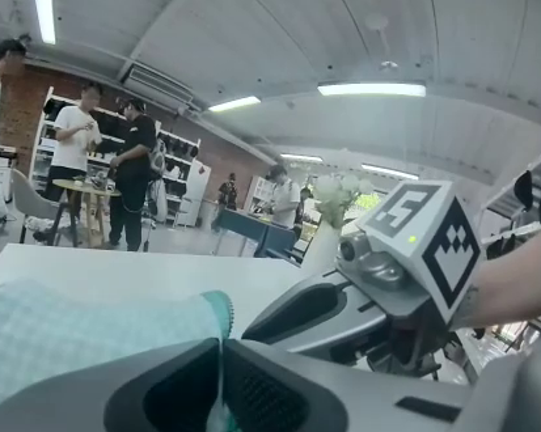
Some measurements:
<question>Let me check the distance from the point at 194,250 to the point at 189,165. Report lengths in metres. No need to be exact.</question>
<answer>2.0 meters</answer>
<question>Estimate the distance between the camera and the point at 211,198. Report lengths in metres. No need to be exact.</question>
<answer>4.7 meters</answer>
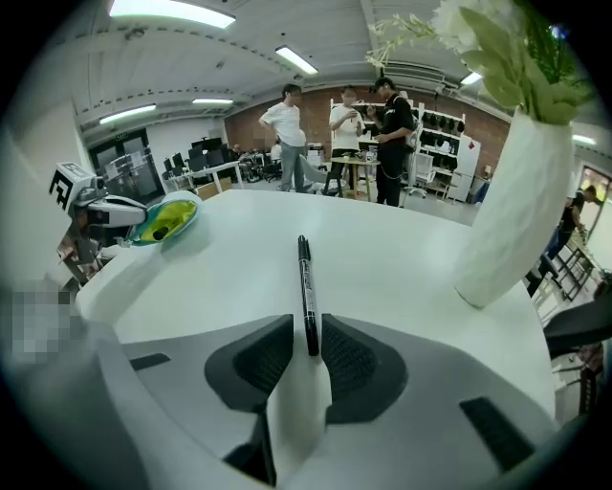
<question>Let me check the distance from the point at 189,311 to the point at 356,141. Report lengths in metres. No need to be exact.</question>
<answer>2.2 meters</answer>
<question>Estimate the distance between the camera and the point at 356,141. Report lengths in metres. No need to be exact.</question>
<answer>1.6 meters</answer>
